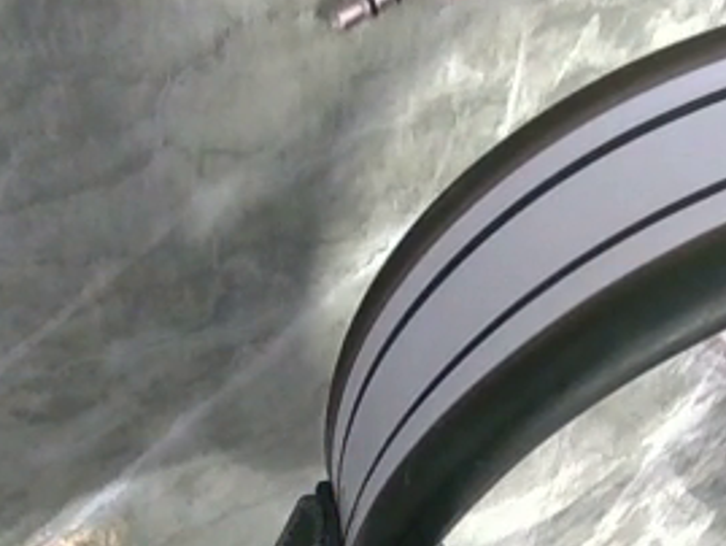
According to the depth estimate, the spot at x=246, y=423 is 0.155 meters from the camera.
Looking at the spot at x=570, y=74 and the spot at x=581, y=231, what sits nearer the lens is the spot at x=581, y=231.
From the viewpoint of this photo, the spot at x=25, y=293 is 0.121 meters away.
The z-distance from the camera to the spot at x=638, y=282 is 0.088 meters.
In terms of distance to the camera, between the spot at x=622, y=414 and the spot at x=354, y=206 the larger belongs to the spot at x=622, y=414.
